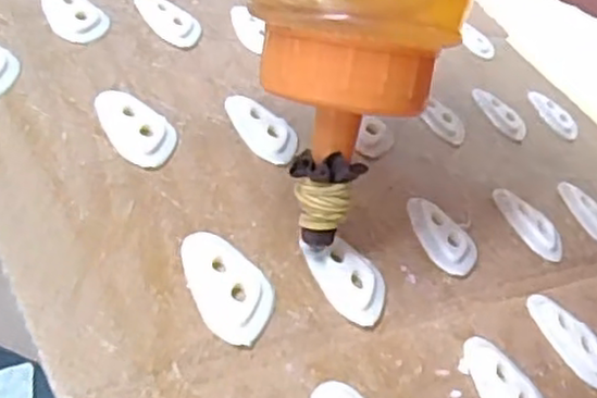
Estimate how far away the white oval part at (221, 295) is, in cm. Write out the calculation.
Edge pixels: (180, 247), (266, 324)
Actual size ~ 2.3 cm
Apparent size = sqrt((266 - 180)**2 + (324 - 247)**2) = 115 px
Focal length ~ 770 px
Depth = focal length * actual size / apparent size = 770 * 2.3 / 115 = 15.4 cm
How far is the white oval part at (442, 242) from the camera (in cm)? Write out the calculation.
Edge pixels: (406, 203), (472, 270)
Actual size ~ 2.4 cm
Apparent size = sqrt((472 - 406)**2 + (270 - 203)**2) = 94 px
Depth = focal length * actual size / apparent size = 770 * 2.4 / 94 = 19.7 cm
